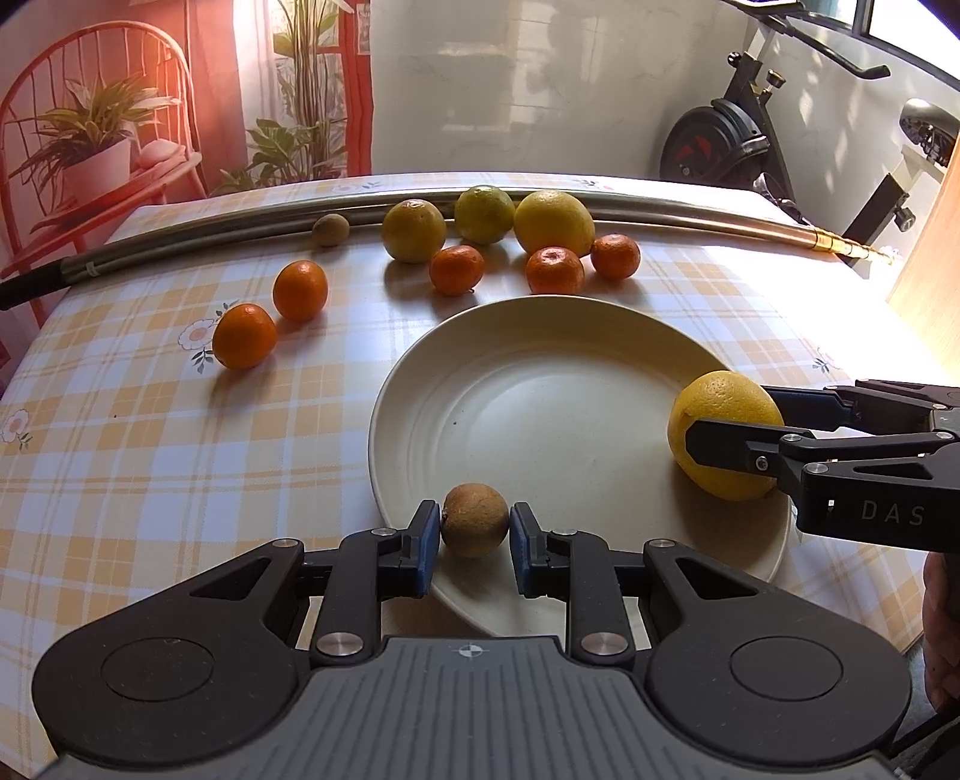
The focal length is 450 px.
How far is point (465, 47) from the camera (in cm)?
101.6
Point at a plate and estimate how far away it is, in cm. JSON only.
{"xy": [420, 384], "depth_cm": 21.2}
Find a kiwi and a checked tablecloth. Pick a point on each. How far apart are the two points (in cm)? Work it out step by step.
Kiwi: pixel (474, 519), depth ≈ 14.4 cm
Checked tablecloth: pixel (120, 456), depth ≈ 18.9 cm
Gap across the image ≈ 19.3 cm
Depth gap = 18.9 - 14.4 = 4.5 cm
Total distance = √(gap across the image² + depth gap²) = √(19.3² + 4.5²) = 19.8 cm
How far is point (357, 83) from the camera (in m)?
0.875
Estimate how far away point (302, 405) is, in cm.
22.2
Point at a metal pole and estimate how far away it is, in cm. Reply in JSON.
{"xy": [690, 210], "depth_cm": 38.1}
